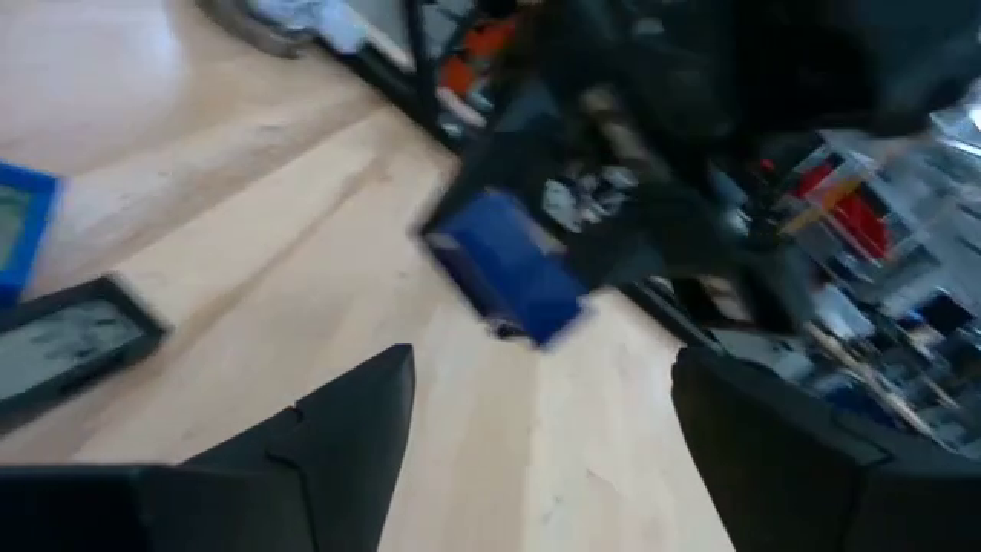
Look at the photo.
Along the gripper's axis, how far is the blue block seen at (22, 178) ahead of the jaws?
0.101 meters
